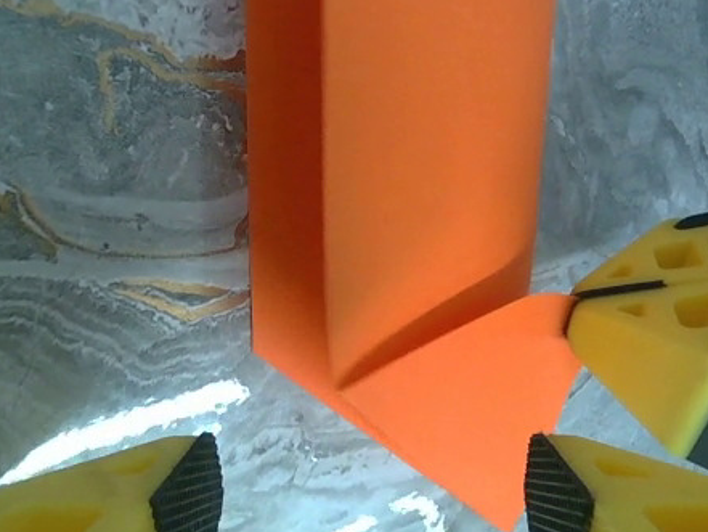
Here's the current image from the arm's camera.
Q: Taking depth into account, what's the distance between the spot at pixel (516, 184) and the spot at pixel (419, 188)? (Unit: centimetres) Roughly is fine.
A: 4
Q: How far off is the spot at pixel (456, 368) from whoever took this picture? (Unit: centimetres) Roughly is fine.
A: 14
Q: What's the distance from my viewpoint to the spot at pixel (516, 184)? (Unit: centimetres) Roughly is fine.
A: 15
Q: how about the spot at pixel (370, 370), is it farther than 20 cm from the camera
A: No.
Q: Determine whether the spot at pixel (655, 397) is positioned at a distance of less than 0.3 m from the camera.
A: Yes.
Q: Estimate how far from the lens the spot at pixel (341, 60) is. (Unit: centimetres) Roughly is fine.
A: 10
